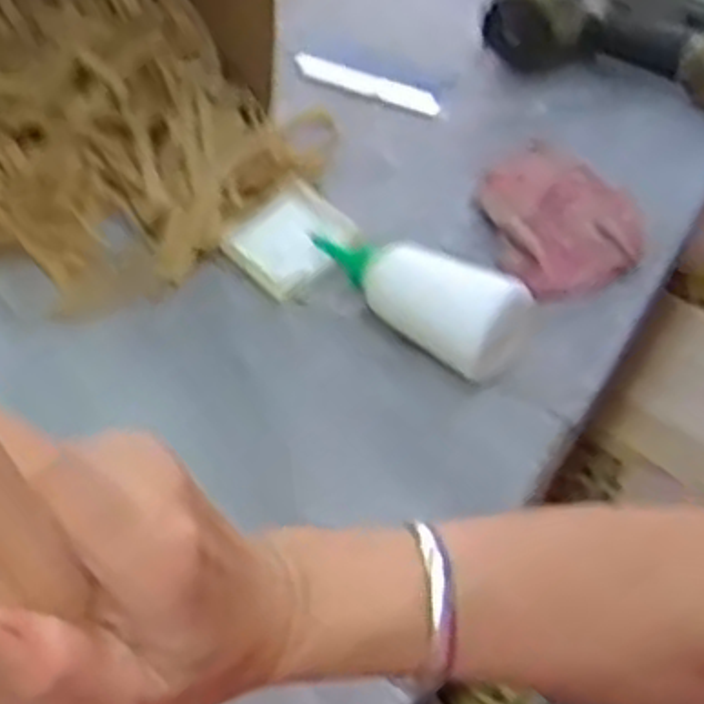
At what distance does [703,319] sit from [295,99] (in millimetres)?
539

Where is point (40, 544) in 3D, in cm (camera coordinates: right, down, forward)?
(-8.2, 5.1, 28.2)

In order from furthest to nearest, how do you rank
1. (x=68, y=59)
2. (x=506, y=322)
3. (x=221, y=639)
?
(x=68, y=59) > (x=506, y=322) > (x=221, y=639)

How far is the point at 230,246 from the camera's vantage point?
0.75 meters

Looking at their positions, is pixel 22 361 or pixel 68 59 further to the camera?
pixel 68 59

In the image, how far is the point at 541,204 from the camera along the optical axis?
0.74m

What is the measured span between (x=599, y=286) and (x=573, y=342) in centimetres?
4.6

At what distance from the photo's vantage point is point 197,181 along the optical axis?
2.439 feet

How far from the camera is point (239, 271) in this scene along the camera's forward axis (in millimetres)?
739

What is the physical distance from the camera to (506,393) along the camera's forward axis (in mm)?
678

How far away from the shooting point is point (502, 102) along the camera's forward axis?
32.85 inches

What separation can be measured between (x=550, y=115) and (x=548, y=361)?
0.720ft

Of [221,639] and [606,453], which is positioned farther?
[606,453]

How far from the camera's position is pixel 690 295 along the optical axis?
1.22 m

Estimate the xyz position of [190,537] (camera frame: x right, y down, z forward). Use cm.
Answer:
(-4.6, 5.3, 30.7)

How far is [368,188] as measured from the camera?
853mm

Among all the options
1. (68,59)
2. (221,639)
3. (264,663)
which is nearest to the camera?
(221,639)

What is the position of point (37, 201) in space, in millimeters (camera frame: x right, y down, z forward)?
(-219, -105, 757)

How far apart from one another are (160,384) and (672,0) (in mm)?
506

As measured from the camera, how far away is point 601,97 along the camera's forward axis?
31.98 inches

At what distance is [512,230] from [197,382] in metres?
0.23

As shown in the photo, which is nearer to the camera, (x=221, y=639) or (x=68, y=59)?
(x=221, y=639)

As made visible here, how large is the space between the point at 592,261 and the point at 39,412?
37.0 centimetres
